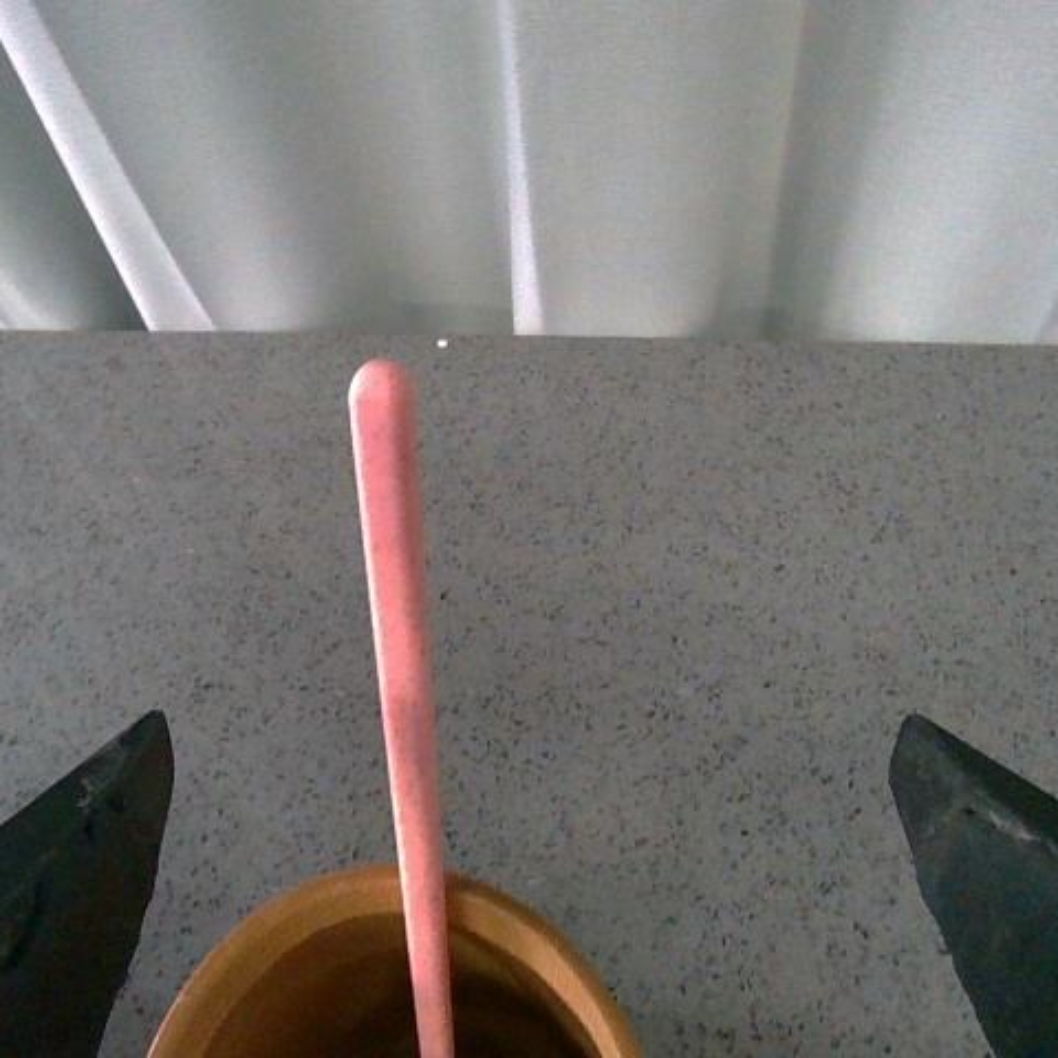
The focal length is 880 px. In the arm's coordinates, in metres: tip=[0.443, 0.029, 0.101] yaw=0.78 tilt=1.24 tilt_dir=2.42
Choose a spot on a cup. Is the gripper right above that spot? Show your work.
Cup: at (311, 979)
Going straight down, the gripper lands at: (554, 902)
Gap right in the picture ~ -0.046 m
Gap up in the picture ~ -0.007 m
Picture right, in the arm's axes = (cos(yaw), sin(yaw)) = (cos(0.78), sin(0.78)) = (0.711, 0.703)
Picture up, in the arm's axes = (-sin(yaw), cos(yaw)) = (-0.703, 0.711)
Move = gap right * picture right + gap up * picture up = -0.046 * (0.711, 0.703) + (-0.007) * (-0.703, 0.711) = (-0.028, -0.037) m
Target = tip + move = (0.443, 0.029) + (-0.028, -0.037) = (0.415, -0.008) m
Distance to move = sqrt((-0.028)**2 + (-0.037)**2) = 0.046 m
Lined up (within 0.02 m)? 0.046 >= 0.02, so no
